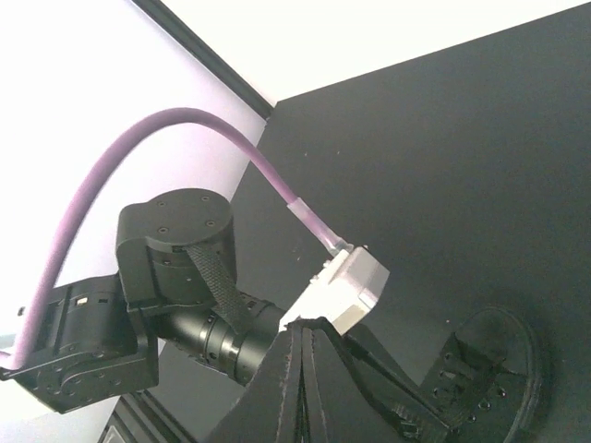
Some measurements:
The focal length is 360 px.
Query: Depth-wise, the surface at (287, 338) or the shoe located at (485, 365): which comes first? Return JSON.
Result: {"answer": "surface at (287, 338)"}
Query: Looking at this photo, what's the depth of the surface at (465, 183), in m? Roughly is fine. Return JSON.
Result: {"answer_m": 0.45}
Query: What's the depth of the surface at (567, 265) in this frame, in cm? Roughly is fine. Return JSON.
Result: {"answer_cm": 34}
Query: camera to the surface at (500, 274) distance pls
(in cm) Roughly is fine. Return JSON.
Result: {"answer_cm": 37}
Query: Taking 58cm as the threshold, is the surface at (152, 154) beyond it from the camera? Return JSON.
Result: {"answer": true}
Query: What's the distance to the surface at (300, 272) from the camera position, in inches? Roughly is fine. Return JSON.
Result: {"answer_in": 22}
